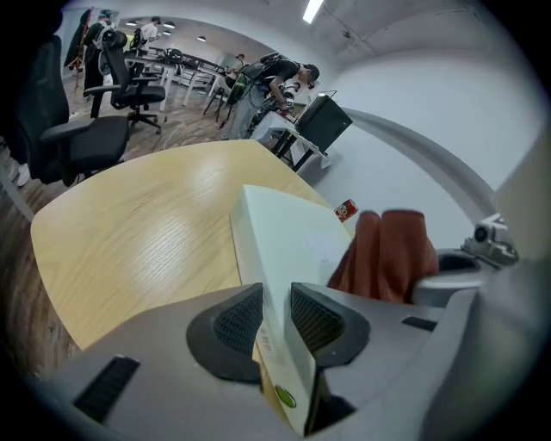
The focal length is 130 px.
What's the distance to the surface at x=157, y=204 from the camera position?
about 13.5 centimetres
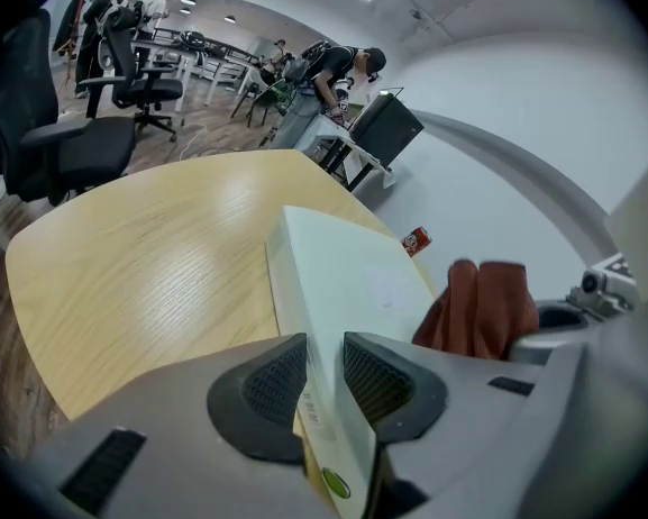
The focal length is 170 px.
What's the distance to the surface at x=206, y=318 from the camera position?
about 11.9 centimetres
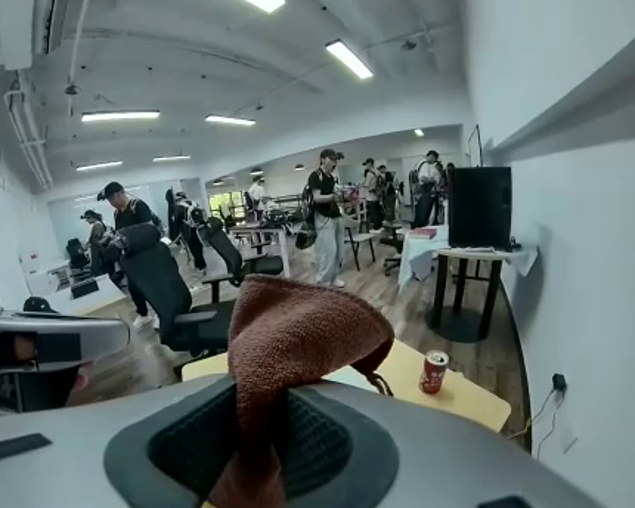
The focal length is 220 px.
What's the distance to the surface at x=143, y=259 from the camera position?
about 110.5 centimetres
